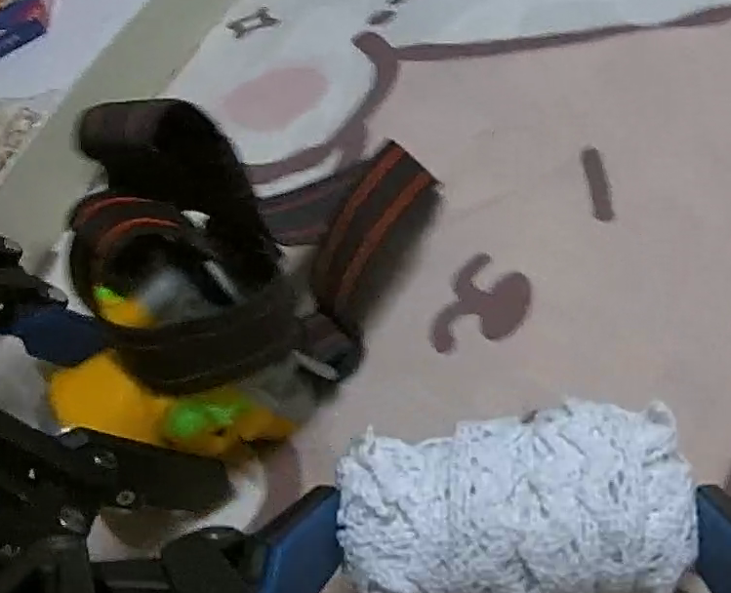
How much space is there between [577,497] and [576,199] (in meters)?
0.136

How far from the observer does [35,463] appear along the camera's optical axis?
157mm

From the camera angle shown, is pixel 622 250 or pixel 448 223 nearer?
pixel 622 250

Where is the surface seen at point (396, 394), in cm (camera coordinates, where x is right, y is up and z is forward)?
(0.9, -2.9, 21.8)

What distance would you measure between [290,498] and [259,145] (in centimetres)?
15.4

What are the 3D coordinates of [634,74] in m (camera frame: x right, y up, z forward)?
(0.100, 0.086, 0.257)

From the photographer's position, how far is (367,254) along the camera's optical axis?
0.226 metres

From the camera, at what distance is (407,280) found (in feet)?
0.781

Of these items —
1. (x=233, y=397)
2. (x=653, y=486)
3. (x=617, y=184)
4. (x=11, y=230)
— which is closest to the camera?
(x=653, y=486)

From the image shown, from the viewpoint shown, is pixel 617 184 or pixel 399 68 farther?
pixel 399 68

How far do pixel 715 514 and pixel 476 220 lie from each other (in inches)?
5.79

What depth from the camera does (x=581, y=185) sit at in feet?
0.774

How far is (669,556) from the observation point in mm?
114

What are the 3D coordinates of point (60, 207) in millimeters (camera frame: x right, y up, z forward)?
(-145, 42, 321)

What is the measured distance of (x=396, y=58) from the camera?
0.307 meters

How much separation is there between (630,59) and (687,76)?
0.95 inches

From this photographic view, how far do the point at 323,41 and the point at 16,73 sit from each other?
0.229 m

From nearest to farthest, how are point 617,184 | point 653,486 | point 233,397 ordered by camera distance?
point 653,486 → point 233,397 → point 617,184

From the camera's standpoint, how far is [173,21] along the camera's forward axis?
356 millimetres

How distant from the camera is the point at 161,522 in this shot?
0.721 ft

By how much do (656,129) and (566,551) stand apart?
17.5cm

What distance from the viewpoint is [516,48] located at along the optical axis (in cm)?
28.5

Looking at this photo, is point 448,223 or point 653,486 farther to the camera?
point 448,223
